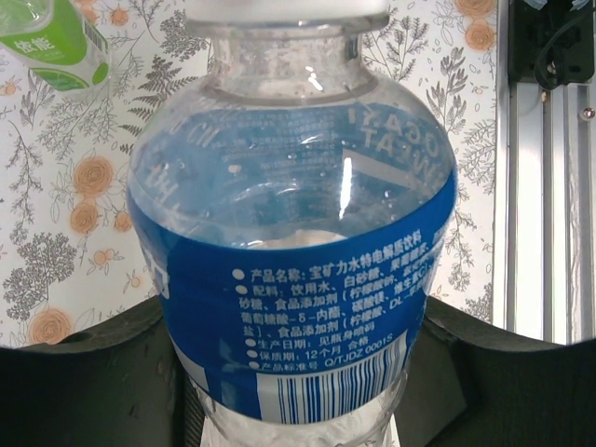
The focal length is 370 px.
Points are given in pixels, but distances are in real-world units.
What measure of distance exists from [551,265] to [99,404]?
34.8 cm

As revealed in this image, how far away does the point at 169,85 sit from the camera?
0.36 meters

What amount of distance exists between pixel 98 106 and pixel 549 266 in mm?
444

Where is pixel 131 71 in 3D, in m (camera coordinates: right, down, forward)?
(-0.165, -0.156, 0.368)

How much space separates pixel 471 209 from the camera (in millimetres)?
317

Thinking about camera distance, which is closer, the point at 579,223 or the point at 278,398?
the point at 278,398

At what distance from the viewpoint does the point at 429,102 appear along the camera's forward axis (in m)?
0.34

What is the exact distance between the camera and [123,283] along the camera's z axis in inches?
12.90

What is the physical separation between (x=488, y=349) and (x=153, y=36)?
1.376ft

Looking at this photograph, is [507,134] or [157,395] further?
[507,134]

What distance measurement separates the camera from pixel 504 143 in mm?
326

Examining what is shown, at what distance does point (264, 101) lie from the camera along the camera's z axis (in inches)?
2.52

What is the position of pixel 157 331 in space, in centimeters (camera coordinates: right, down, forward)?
(-3.2, 2.5, 8.5)

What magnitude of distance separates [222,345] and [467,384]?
41 millimetres

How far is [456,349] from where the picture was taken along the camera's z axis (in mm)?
65

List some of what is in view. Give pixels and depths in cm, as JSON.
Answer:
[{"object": "blue-label bottle", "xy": [298, 279], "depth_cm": 5.3}]

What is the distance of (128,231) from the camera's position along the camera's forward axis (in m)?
0.34

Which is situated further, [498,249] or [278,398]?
[498,249]
